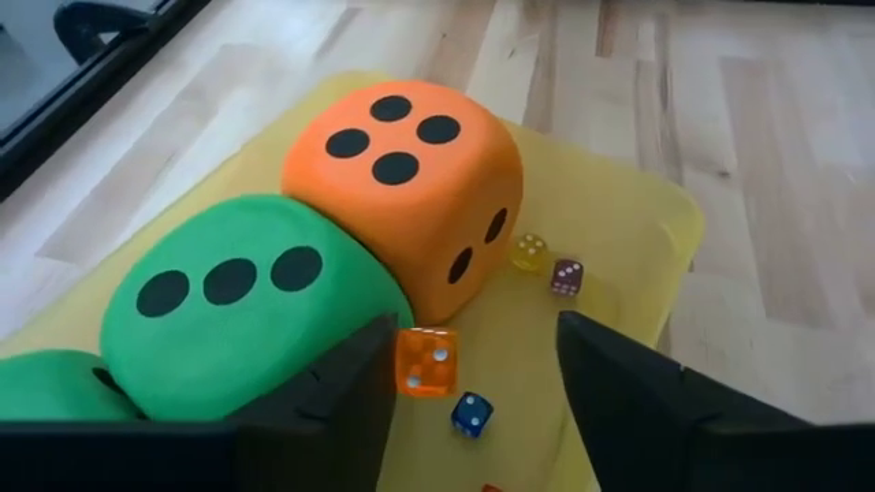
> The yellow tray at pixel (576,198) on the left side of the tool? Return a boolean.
false
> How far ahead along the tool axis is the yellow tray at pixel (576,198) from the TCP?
The yellow tray at pixel (576,198) is 11.4 cm ahead.
